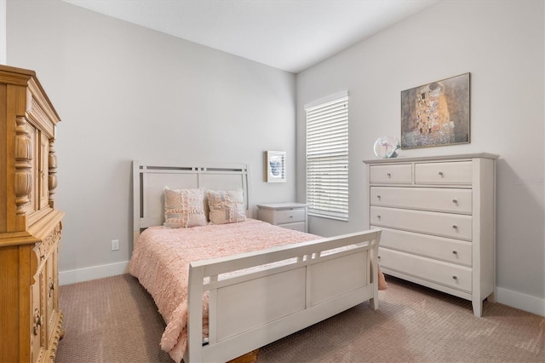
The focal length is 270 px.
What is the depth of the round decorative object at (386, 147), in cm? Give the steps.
Opposite edges: (373, 147), (400, 147)
Actual size ≈ 29.5 cm
Size in pixels = 400 − 373 = 27 px
Depth = focal length × actual size / size in pixels = 270 × 29.5 / 27 = 295.0 cm
